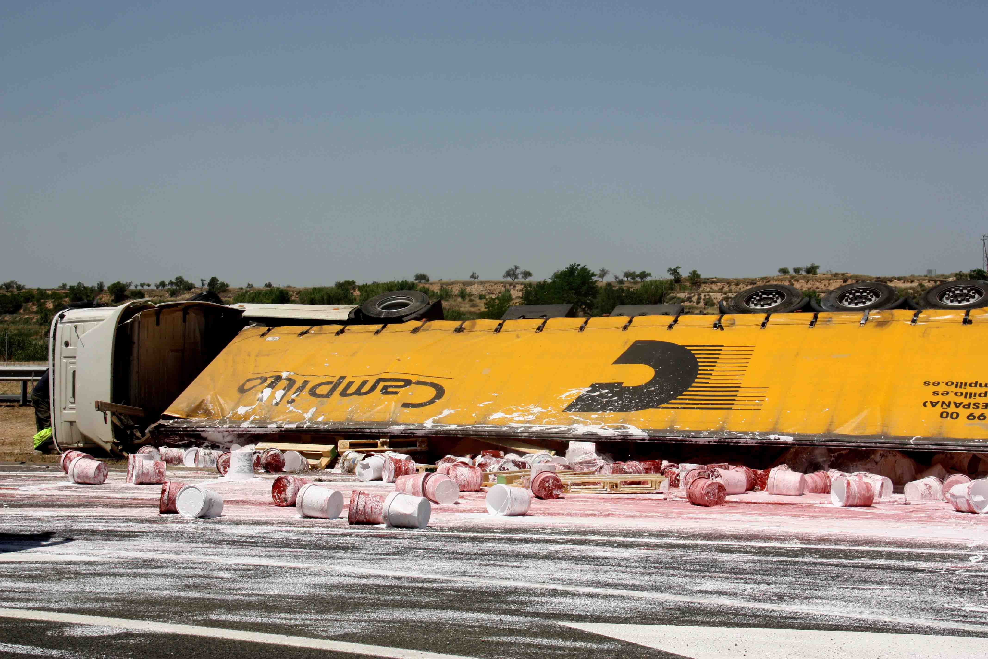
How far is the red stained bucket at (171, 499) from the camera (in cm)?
895.3
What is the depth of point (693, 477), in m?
10.812
